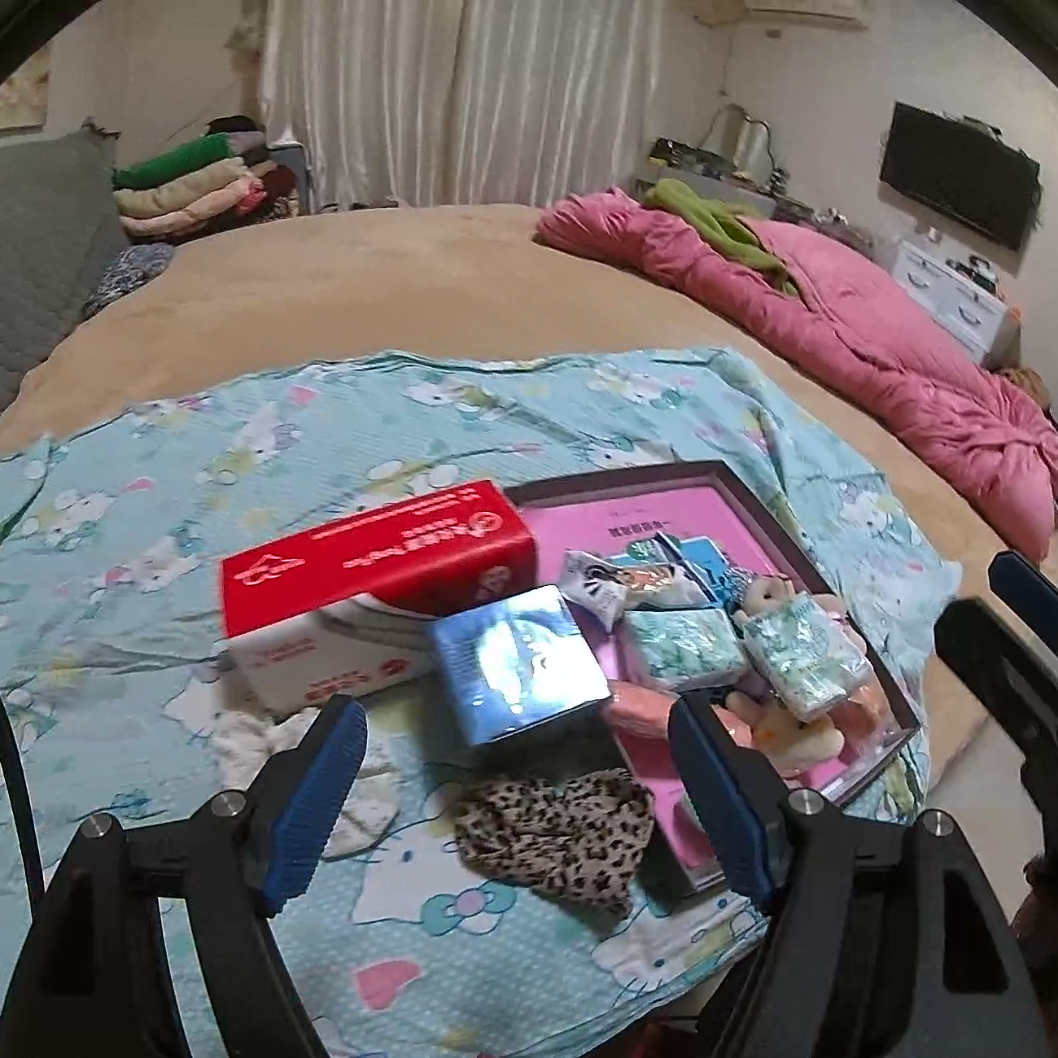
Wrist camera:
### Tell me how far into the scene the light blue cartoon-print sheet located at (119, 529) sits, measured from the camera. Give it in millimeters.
about 350mm

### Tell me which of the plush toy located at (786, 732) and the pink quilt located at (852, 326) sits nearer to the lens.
the plush toy

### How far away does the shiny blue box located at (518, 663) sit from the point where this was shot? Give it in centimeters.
about 24.7cm

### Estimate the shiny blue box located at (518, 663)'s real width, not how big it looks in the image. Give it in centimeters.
about 7.6cm

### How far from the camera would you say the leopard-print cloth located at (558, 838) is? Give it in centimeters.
about 23.3cm

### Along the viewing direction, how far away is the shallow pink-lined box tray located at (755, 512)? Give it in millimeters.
about 413mm

